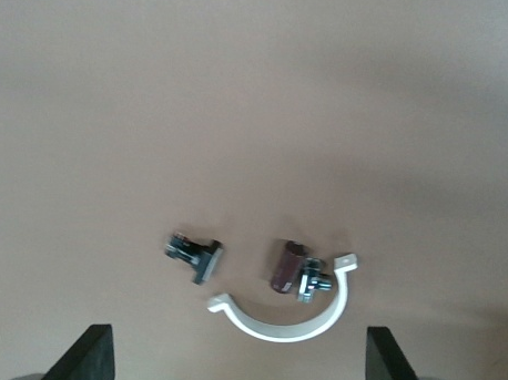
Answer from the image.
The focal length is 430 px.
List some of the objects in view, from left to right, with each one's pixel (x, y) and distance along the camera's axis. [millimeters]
1. black metal clamp: [203, 259], 522 mm
2. white curved plastic handle: [224, 303], 556 mm
3. brown cylindrical knob: [292, 260], 516 mm

